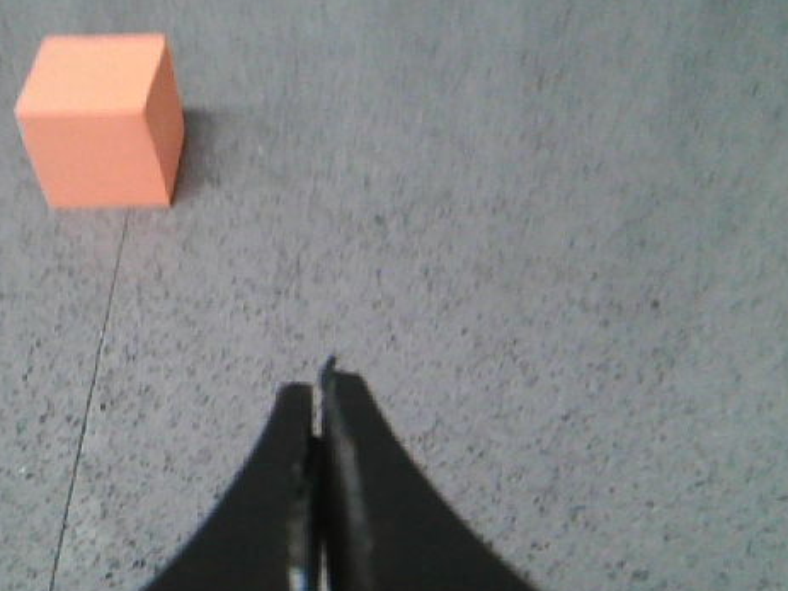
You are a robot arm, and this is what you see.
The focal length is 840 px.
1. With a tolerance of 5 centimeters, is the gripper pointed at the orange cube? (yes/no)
No.
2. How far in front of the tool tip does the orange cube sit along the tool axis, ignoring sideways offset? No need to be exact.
27 centimeters.
